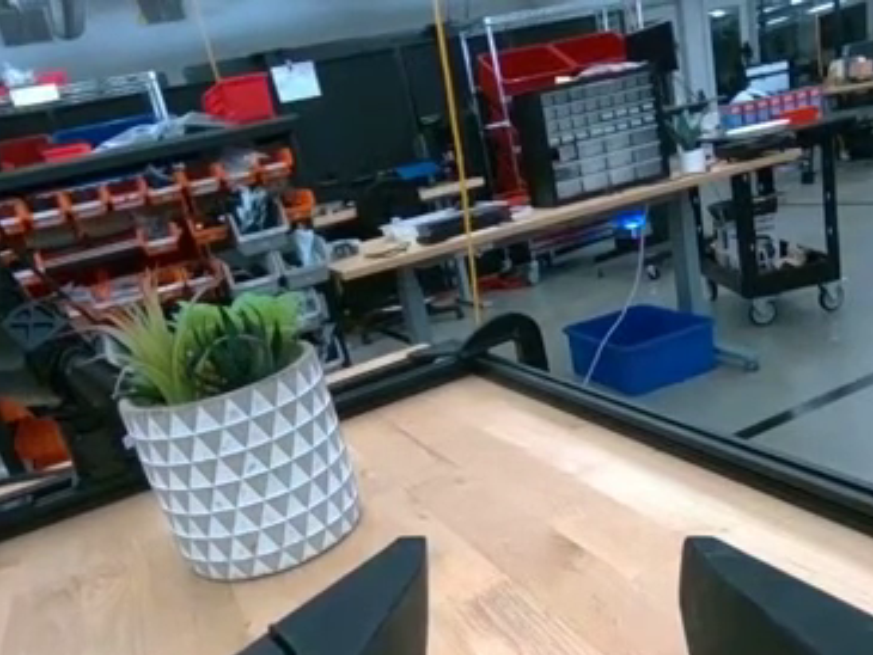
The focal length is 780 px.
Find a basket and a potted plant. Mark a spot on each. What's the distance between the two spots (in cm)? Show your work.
Basket: at (656, 354), depth ≈ 278.1 cm
Potted plant: at (226, 407), depth ≈ 45.5 cm
Difference across the image ≈ 83.5 cm
Depth difference = 278.1 − 45.5 = 232.6 cm
Distance = √(difference across the image² + depth difference²) = √(83.5² + 232.6²) = 247.1 cm
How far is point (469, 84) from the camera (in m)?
3.655
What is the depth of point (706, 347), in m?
2.856
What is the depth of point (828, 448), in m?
2.128
